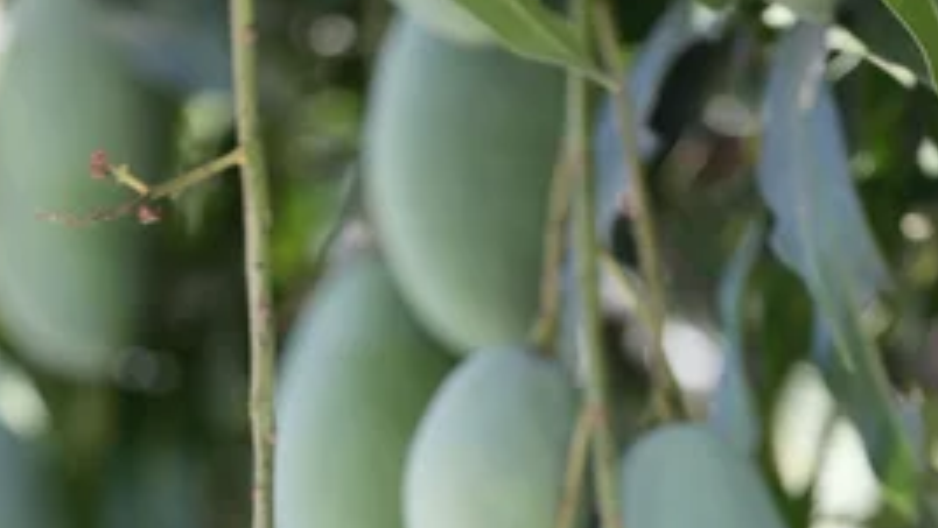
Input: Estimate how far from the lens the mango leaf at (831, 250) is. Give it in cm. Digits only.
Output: 100.0
